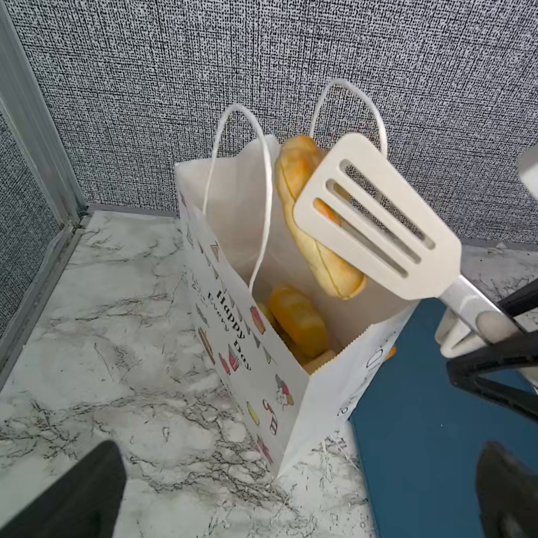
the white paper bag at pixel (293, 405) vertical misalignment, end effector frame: 11 centimeters down
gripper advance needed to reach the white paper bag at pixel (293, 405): 12 centimeters
